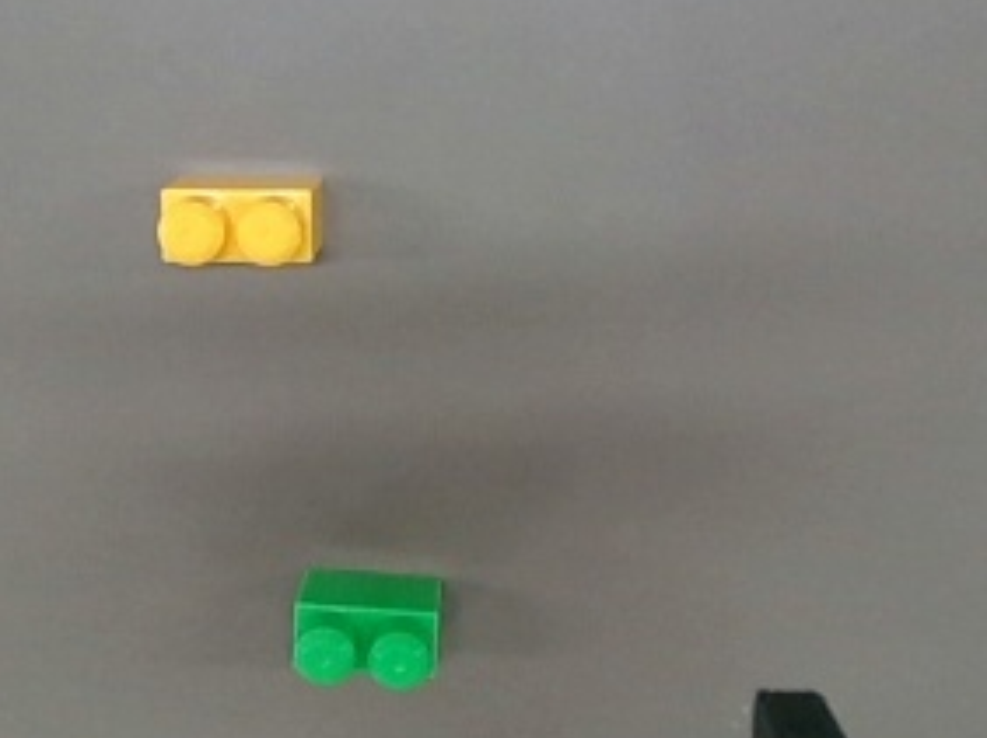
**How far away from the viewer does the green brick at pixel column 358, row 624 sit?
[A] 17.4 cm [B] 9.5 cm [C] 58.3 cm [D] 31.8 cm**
C

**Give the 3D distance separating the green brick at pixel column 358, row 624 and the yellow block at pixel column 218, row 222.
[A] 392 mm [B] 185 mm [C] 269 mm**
B

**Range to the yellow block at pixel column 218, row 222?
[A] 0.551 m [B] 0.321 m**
A

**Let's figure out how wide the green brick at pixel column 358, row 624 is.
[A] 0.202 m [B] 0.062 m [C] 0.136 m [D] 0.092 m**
B

